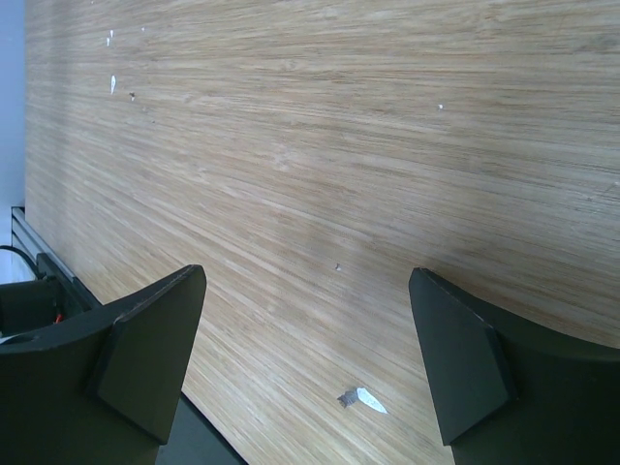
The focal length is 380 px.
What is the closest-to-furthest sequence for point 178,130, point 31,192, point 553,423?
point 553,423
point 178,130
point 31,192

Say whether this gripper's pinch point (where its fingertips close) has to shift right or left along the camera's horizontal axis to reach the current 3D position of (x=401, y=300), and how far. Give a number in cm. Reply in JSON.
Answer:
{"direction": "right", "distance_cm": 4.0}

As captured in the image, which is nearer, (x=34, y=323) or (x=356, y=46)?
(x=356, y=46)

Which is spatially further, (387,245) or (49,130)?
(49,130)

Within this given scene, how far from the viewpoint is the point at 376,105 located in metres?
0.161

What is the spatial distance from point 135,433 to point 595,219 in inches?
5.58

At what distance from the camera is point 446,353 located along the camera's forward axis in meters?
0.112

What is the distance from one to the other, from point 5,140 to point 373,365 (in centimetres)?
73.5

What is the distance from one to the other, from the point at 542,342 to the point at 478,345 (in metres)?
0.016

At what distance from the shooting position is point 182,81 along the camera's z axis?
0.265 meters

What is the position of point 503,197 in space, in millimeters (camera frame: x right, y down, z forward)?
(66, -12, 130)

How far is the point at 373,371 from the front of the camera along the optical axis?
0.555ft

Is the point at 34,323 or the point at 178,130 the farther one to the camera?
the point at 34,323

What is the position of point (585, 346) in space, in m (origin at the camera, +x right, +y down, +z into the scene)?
(0.056, 0.023, 0.077)

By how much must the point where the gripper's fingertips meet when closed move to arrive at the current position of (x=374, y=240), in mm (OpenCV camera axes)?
(30, -14, 16)

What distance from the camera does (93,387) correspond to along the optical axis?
7.6 centimetres

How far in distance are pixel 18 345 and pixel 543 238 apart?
141 millimetres

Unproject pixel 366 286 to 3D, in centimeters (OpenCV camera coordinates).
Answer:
(2.5, 2.4, 16.9)

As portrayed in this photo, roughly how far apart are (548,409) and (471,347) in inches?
1.20

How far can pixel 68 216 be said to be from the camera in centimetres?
45.8

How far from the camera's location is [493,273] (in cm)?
13.3

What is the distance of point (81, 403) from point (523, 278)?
12.9 cm

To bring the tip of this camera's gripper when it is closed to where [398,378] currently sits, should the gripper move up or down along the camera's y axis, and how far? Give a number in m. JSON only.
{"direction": "down", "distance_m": 0.044}

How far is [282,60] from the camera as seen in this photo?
198mm

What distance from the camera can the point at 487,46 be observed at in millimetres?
130

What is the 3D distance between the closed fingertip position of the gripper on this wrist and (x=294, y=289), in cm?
5.3

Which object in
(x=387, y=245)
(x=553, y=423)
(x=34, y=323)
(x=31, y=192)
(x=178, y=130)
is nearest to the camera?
(x=553, y=423)
